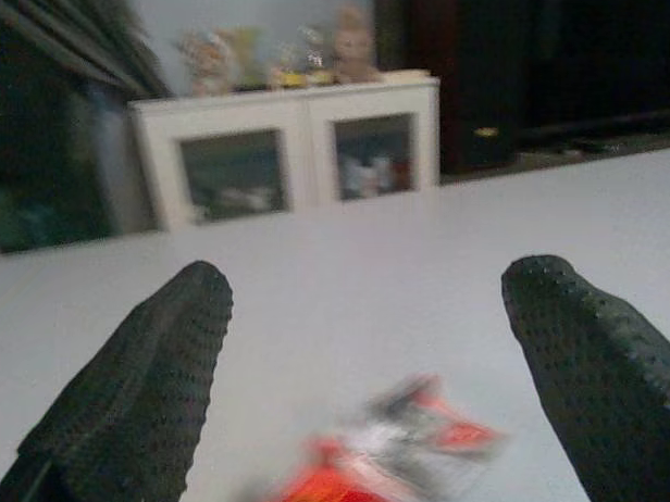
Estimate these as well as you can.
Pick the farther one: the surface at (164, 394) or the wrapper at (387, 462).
That would be the wrapper at (387, 462).

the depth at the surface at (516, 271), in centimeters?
Somewhere near 9.9 cm.

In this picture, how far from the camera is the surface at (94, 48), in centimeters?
Close to 104.8 cm.

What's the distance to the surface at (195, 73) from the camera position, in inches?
Around 43.6 in.

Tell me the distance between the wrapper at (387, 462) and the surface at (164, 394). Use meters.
It's about 0.184 m.

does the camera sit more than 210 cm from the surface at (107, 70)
No

